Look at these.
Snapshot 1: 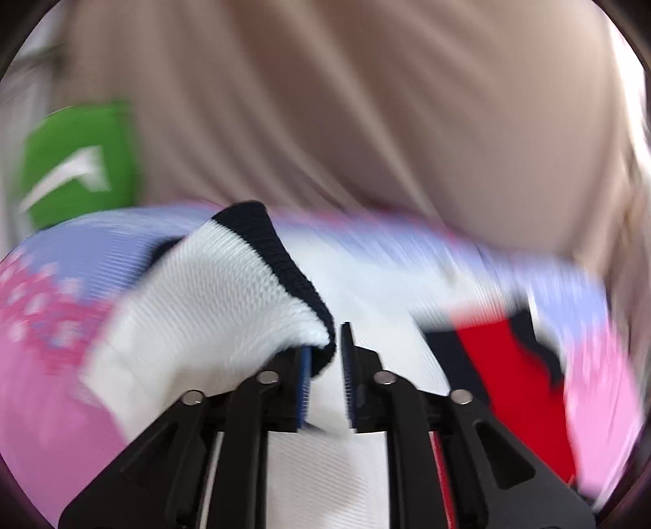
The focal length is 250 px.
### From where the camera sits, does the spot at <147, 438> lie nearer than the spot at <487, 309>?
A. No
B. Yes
B

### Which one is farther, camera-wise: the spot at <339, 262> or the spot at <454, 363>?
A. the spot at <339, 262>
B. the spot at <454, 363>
A

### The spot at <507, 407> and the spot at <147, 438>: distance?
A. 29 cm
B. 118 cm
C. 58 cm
A

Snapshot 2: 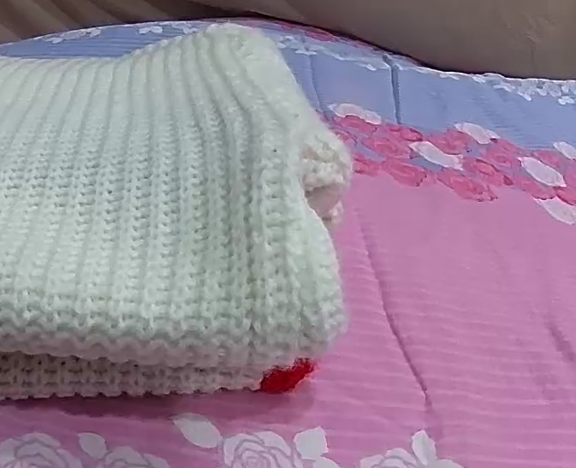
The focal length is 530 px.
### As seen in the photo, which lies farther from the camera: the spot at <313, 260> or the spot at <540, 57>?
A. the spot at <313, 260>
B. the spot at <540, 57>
B

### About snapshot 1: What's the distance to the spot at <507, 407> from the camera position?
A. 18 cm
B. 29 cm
A

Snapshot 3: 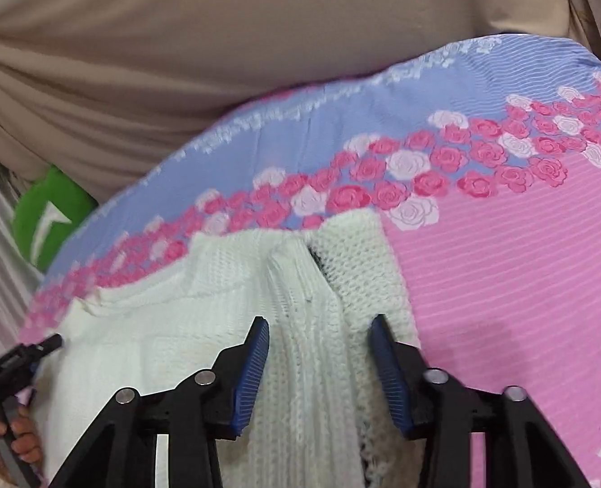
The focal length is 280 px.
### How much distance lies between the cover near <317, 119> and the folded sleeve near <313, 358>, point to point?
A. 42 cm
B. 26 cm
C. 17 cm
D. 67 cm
B

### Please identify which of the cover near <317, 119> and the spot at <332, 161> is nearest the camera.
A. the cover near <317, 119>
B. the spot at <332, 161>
B

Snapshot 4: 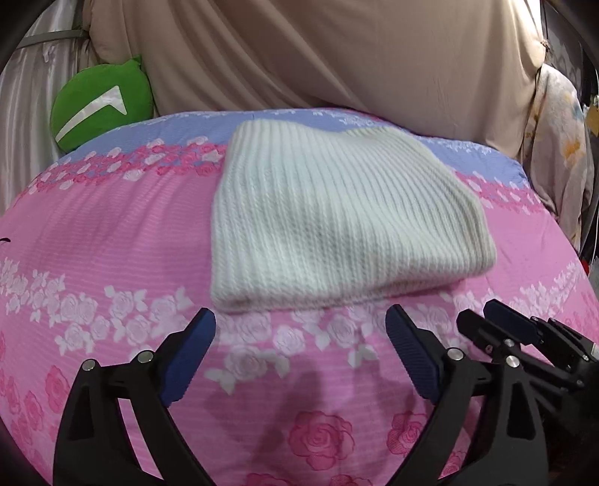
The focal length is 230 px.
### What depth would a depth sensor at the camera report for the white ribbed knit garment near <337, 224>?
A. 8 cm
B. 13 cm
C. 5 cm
B

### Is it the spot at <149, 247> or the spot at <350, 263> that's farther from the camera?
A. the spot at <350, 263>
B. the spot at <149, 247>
B

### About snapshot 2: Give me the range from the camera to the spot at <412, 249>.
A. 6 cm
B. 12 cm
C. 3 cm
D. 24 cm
D

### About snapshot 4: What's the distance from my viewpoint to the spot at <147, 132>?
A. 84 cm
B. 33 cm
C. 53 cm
B

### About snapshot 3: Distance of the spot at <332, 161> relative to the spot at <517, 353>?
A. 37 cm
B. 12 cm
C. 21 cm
C

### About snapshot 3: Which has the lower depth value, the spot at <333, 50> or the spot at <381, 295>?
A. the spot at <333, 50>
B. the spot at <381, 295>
B

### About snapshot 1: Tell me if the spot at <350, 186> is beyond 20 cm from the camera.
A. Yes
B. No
A

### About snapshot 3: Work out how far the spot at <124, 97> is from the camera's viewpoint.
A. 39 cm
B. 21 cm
A

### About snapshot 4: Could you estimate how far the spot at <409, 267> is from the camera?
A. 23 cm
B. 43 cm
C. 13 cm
C

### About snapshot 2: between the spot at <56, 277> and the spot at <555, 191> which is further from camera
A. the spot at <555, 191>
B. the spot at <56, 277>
A

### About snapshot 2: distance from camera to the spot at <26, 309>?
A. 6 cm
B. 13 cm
B

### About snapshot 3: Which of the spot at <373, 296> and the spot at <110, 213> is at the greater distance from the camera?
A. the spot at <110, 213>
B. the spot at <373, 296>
A

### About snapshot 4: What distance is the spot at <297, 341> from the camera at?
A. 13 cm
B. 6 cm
A

